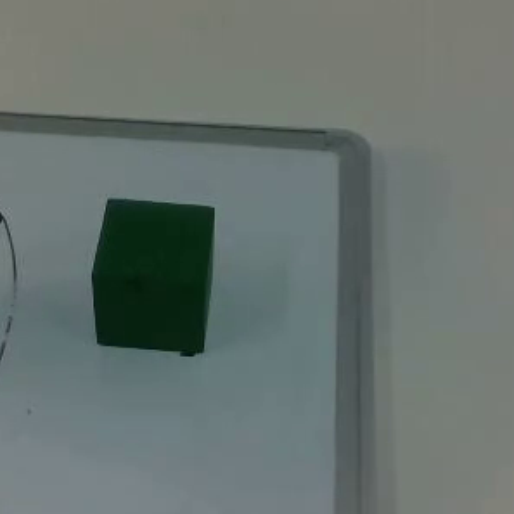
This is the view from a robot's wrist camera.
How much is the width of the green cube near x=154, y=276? The green cube near x=154, y=276 is approximately 5.0 centimetres in width.
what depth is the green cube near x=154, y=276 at The z-distance from the camera to the green cube near x=154, y=276 is 44.9 centimetres.
